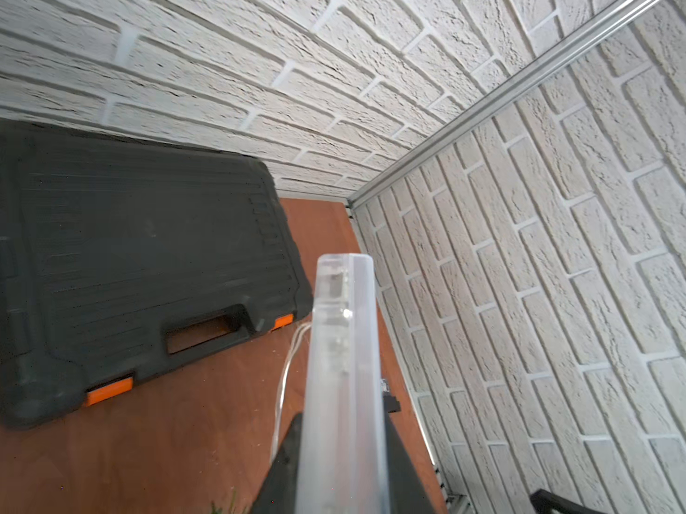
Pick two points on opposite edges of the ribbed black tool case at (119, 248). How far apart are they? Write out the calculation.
True size ≈ 27.8 cm
Endpoints: (81, 131), (161, 373)
Apparent size = √((161 - 81)² + (373 - 131)²) = 255 px
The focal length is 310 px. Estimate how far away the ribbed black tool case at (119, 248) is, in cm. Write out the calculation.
Depth = focal length · true size / apparent size = 310 · 27.8 / 255 = 33.8 cm
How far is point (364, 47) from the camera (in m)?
0.419
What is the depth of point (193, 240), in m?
0.413
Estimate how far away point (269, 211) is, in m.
0.524
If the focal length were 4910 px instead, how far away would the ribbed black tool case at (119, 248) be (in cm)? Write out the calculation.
Depth = focal length · true size / apparent size = 4910 · 27.8 / 255 = 535.3 cm
